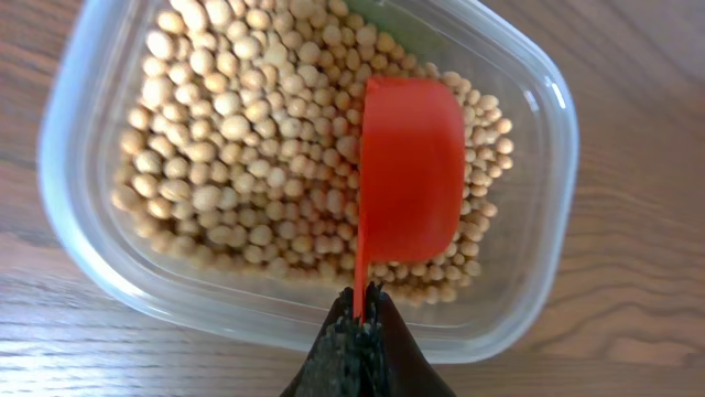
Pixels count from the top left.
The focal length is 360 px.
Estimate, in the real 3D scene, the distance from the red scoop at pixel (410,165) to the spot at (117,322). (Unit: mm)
132 mm.
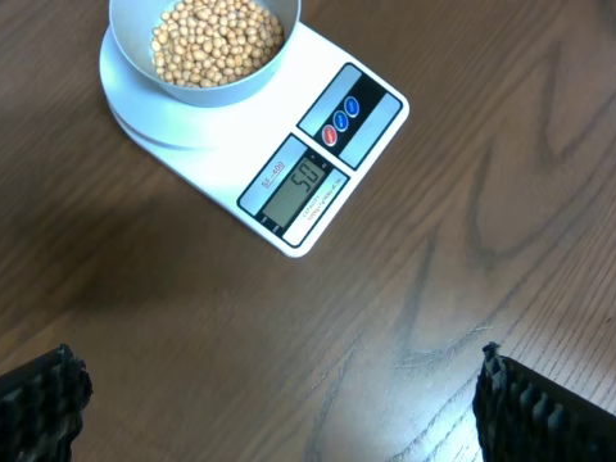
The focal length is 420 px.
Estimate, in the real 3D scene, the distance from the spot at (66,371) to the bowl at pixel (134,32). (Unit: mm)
248 mm.
